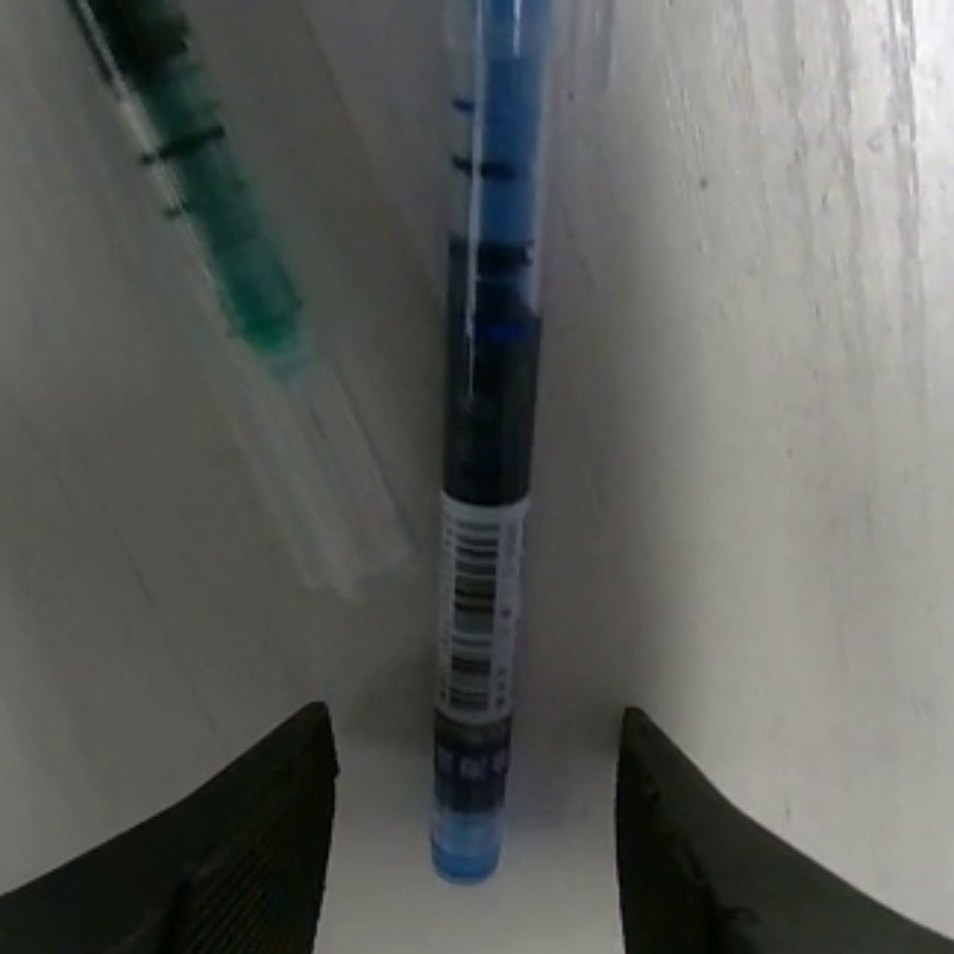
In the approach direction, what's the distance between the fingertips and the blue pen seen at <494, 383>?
0.9 cm.

